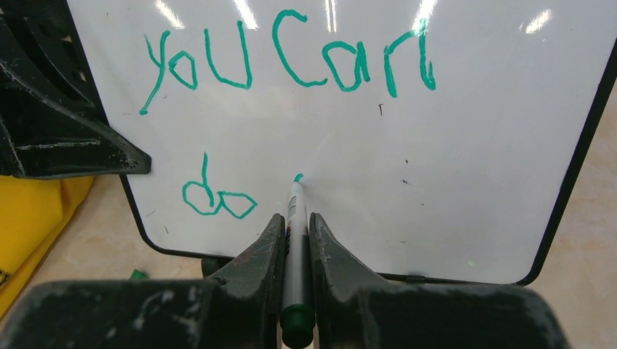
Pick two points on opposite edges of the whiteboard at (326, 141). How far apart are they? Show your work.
Actual span ≈ 28.2 cm
Edges: (132, 141), (578, 141)
Apparent span = 578 - 132 = 446 px
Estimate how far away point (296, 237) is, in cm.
12.8
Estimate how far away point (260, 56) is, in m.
0.182
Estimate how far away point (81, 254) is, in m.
0.298
